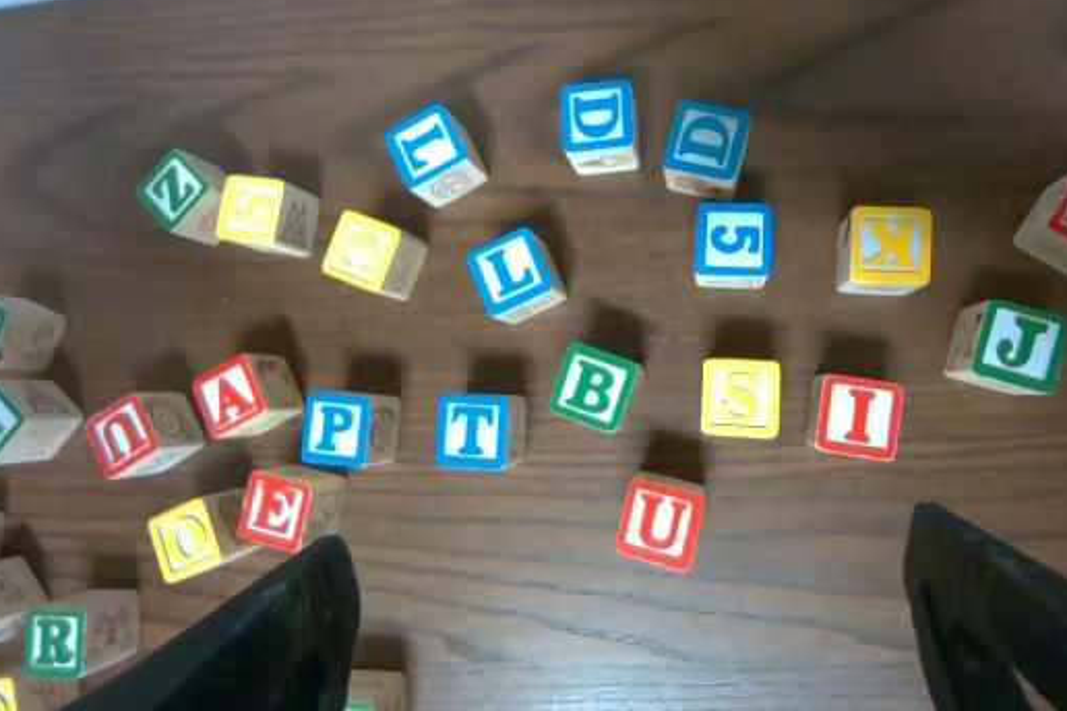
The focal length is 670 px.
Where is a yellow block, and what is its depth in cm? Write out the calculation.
Pixel: (743, 381)
Opposite edges: (739, 437), (742, 360)
Apparent size = sqrt((742 - 739)**2 + (437 - 360)**2) = 77 px
Real size ~ 3.0 cm
Distance = focal length * real size / apparent size = 670 * 3.0 / 77 = 26.1 cm
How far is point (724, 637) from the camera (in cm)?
28.5
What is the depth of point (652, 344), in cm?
30.2
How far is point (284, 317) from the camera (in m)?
0.33
